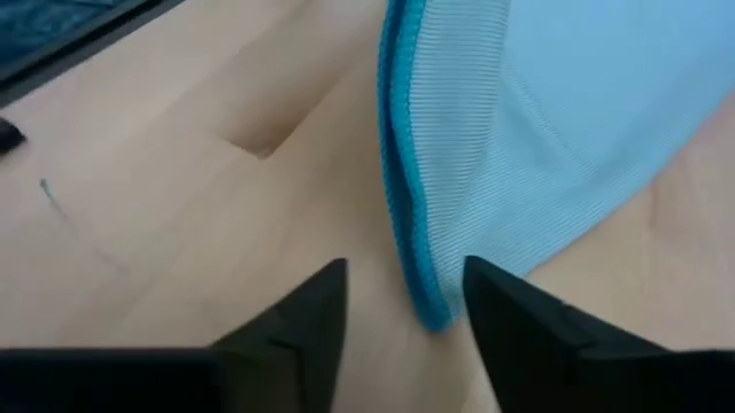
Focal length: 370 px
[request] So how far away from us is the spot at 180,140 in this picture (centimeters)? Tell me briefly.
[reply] Along the camera's viewing axis, the spot at 180,140 is 13.6 cm out.
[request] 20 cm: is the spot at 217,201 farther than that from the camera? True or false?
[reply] false
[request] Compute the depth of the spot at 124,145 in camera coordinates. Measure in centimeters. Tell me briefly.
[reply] The camera is separated from the spot at 124,145 by 13.1 cm.
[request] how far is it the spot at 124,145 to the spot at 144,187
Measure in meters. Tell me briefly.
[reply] The Euclidean distance from the spot at 124,145 to the spot at 144,187 measures 0.021 m.
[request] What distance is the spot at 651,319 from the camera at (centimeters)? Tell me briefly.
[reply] The camera is separated from the spot at 651,319 by 12.3 cm.
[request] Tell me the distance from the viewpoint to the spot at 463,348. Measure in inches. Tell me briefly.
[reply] The spot at 463,348 is at a depth of 4.3 in.
